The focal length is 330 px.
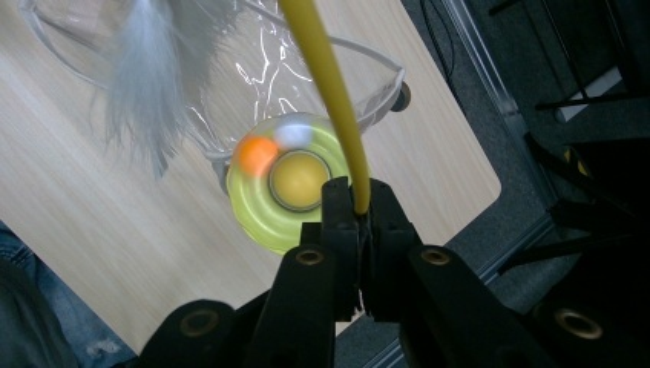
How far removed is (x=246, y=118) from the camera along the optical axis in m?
0.452

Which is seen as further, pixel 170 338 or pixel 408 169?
pixel 408 169

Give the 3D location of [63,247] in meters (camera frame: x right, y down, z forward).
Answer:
(-0.323, 0.078, 0.410)

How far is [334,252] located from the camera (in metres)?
0.083

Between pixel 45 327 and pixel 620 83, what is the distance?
6.648 ft

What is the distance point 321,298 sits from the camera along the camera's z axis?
61mm

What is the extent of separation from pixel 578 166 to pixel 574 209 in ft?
0.584

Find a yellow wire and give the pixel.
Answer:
[325,85]

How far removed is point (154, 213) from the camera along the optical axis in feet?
1.424

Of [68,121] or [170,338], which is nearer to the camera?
[170,338]

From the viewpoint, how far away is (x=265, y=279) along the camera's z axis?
483 millimetres

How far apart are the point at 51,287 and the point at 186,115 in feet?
0.955

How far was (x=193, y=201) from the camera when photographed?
446mm

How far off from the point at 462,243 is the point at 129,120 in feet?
4.167

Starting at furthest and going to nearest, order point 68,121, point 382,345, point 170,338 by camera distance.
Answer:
1. point 382,345
2. point 68,121
3. point 170,338

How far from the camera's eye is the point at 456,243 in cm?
133.8

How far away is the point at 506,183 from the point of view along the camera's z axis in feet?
4.492

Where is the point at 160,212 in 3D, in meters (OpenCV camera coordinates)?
(-0.215, 0.036, 0.436)
